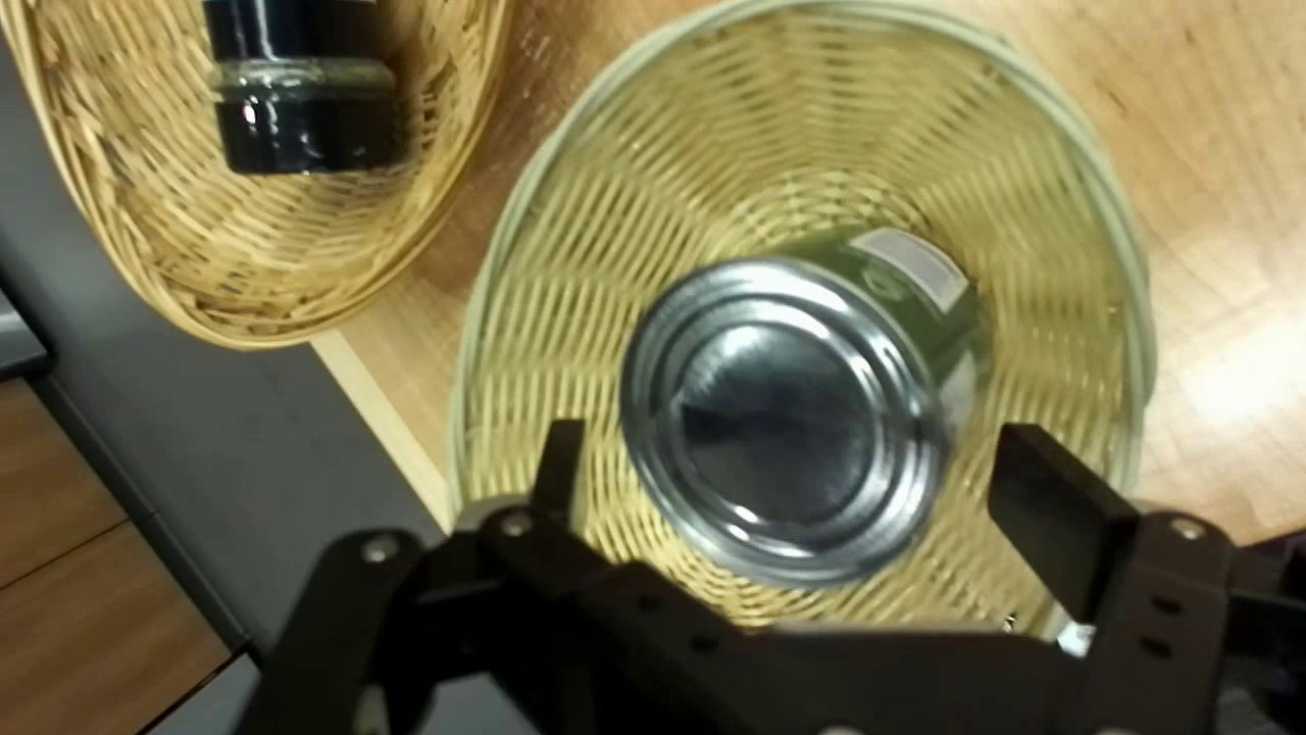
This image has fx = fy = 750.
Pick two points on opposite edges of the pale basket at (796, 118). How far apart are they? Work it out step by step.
Physical size ~ 14.8 cm
Edge pixels: (521, 178), (1139, 448)
Size in the image = sqrt((1139 - 521)**2 + (448 - 178)**2) = 674 px
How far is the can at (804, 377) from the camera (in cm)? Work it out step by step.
Physical size ~ 7.0 cm
Edge pixels: (767, 252), (863, 576)
Size in the image = sqrt((863 - 767)**2 + (576 - 252)**2) = 338 px
Depth = focal length * physical size / size in the image = 750 * 7.0 / 338 = 15.5 cm
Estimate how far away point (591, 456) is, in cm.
23.6
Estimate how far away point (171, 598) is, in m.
2.031
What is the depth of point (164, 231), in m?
0.235
